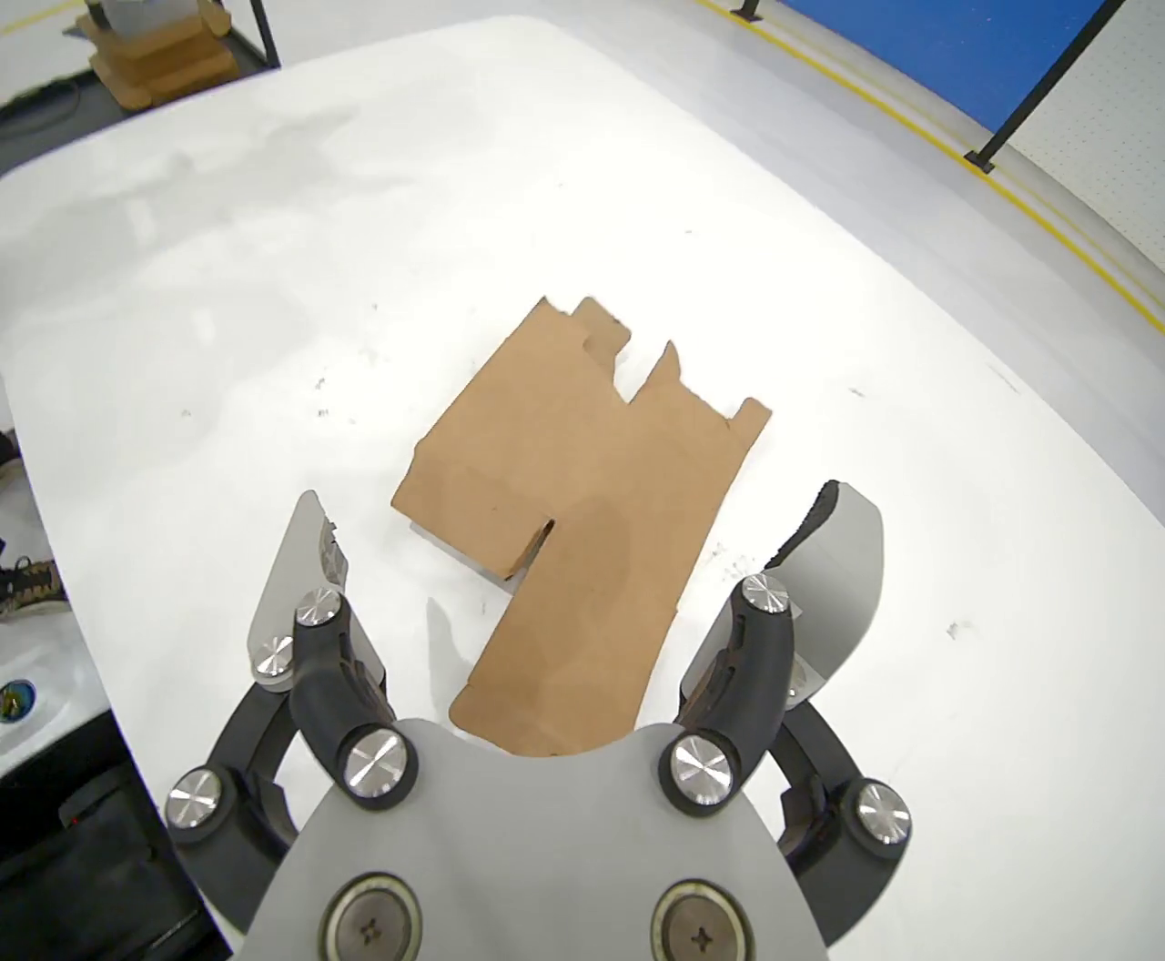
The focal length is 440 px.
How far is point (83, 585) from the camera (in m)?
0.21
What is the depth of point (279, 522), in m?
0.23
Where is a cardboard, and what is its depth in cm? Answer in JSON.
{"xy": [540, 449], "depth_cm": 24.4}
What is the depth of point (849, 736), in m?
0.21
